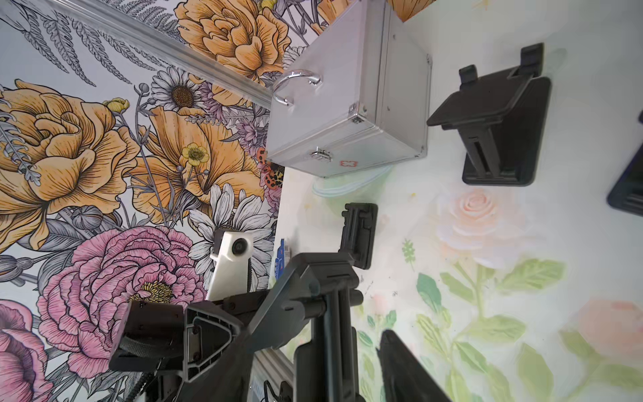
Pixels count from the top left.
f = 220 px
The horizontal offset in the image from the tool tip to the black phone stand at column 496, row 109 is 15.0 cm to the right.
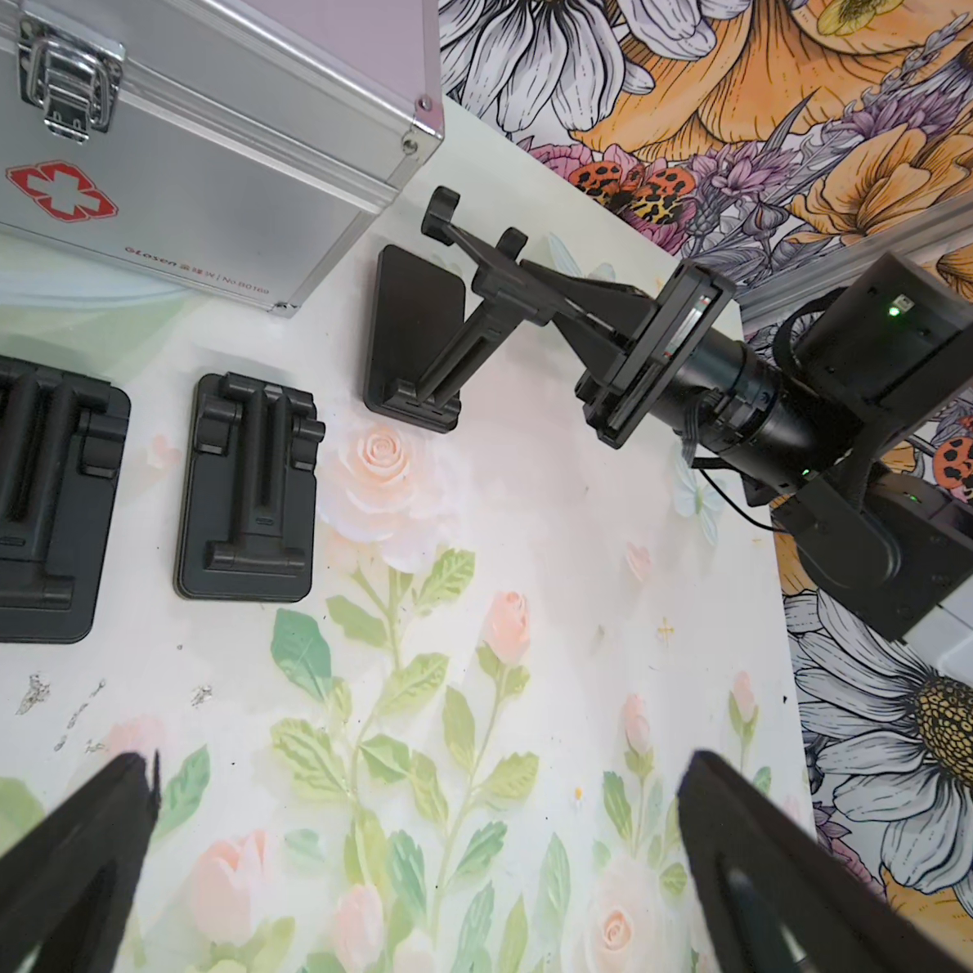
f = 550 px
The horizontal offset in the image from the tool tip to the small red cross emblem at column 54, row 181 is 15.7 cm to the left.
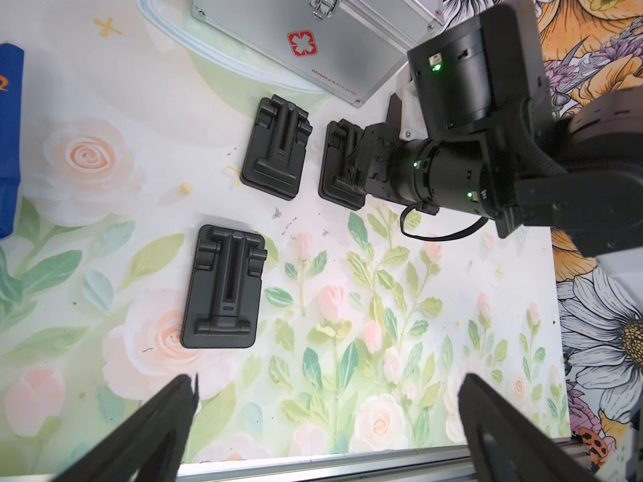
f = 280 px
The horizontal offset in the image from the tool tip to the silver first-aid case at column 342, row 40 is 1.6 cm to the right.
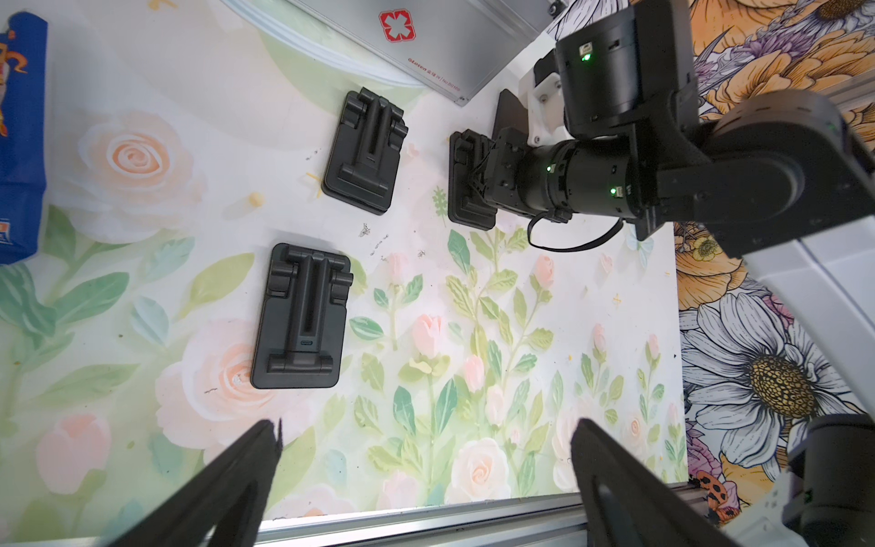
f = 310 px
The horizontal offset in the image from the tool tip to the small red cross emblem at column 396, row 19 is 3.2 cm to the left.
